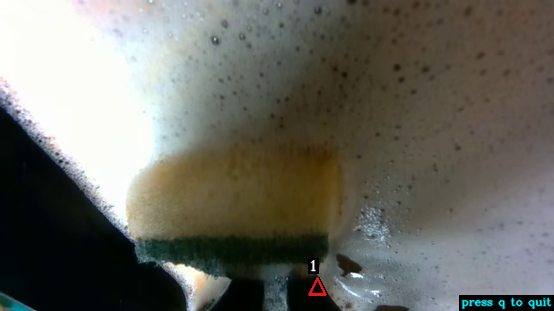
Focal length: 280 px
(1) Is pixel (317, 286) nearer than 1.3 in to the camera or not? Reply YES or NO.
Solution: NO
